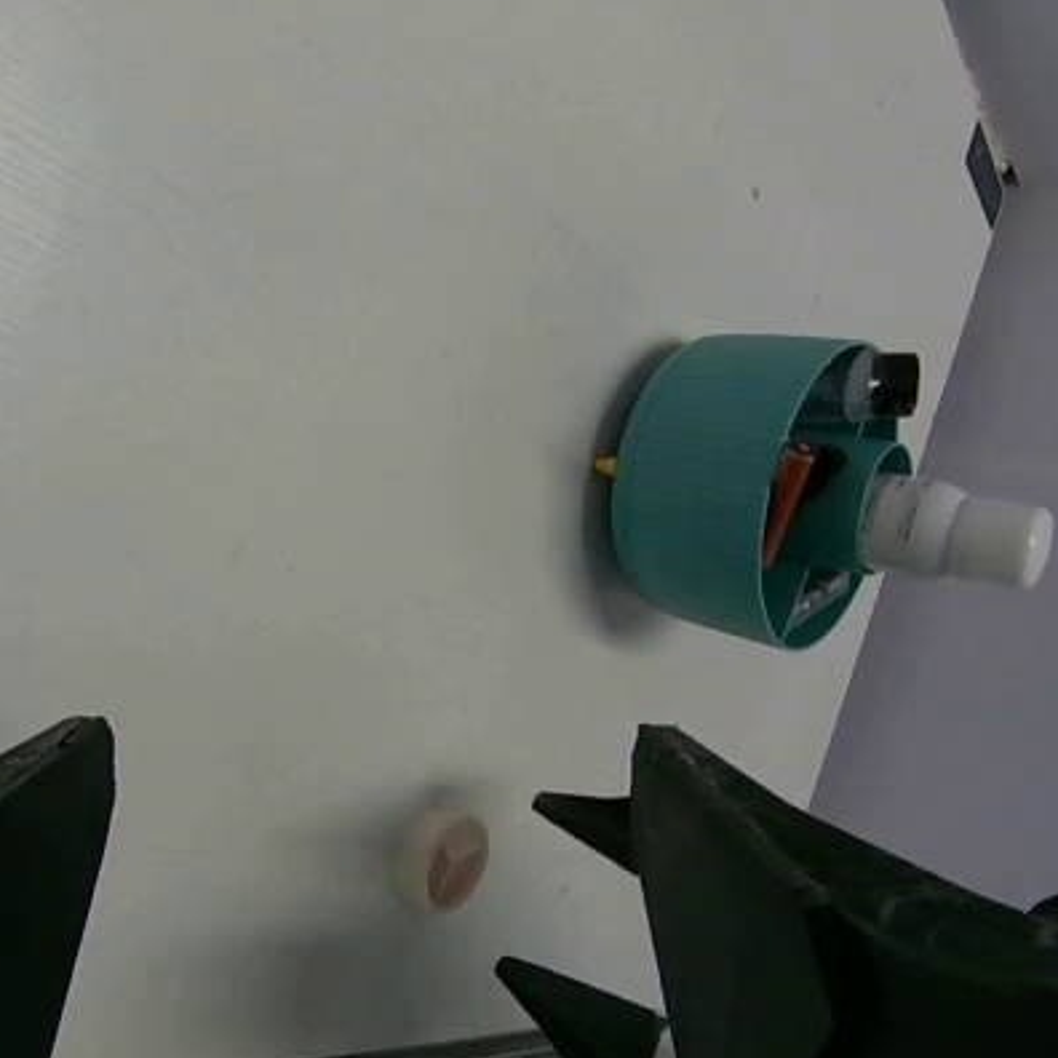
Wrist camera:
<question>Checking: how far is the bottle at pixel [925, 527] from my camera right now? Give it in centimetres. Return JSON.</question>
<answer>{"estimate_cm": 44.8}</answer>
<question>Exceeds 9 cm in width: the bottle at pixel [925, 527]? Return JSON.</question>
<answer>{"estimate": false}</answer>
